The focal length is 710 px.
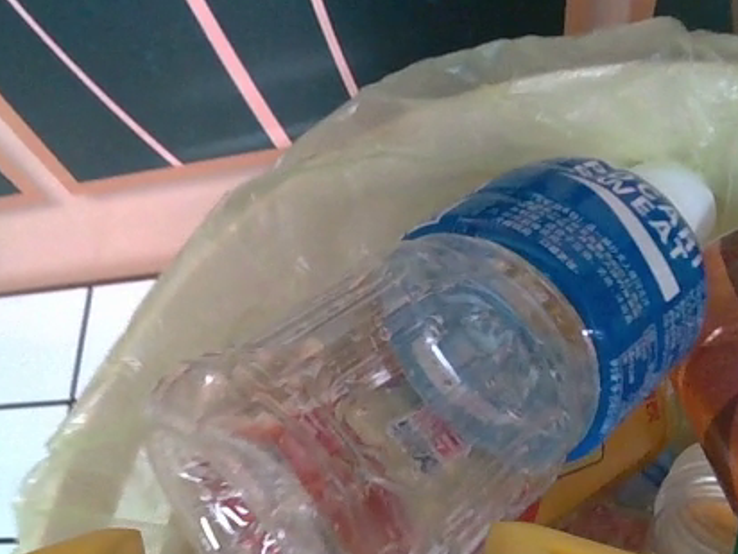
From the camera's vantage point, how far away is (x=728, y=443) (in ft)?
0.547

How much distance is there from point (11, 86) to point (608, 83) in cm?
33.1

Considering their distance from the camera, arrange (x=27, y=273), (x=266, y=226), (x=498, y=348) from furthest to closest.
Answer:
1. (x=27, y=273)
2. (x=266, y=226)
3. (x=498, y=348)

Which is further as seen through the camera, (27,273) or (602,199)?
(27,273)

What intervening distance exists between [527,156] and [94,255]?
426 millimetres

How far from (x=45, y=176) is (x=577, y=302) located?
1.331ft

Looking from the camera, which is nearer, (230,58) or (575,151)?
(575,151)

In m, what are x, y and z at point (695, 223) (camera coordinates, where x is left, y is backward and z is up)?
(-0.080, -0.183, 0.013)

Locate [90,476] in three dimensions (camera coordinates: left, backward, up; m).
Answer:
(0.067, -0.163, -0.048)

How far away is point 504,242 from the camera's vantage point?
0.147 m

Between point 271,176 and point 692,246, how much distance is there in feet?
0.335

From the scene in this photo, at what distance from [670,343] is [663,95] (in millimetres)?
65

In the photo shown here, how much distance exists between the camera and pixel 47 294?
22.05 inches

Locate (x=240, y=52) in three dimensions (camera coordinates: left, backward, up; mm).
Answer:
(68, -373, 118)

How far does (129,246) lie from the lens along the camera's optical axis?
528 millimetres

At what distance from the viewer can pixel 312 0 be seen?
349 millimetres

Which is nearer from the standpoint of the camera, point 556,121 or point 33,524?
point 33,524

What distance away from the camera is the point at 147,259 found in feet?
1.785

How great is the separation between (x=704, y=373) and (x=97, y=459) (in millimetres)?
147

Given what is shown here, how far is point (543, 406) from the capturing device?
0.141m

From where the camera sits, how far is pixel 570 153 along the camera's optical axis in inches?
7.80

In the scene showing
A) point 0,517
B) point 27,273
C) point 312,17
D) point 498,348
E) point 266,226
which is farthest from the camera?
point 27,273

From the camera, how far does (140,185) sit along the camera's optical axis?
0.464m
